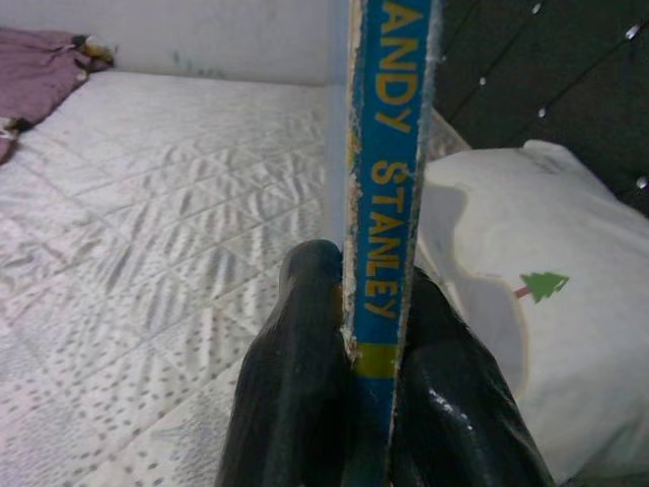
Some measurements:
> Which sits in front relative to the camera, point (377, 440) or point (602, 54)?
point (377, 440)
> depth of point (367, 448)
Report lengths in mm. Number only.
65
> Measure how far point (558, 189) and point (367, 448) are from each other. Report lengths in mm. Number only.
642
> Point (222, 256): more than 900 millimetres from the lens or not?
No.
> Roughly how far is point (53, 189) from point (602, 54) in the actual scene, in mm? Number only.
1032
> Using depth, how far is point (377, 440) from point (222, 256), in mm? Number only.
631
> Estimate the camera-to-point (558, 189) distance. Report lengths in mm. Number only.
601
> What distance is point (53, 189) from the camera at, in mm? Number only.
777
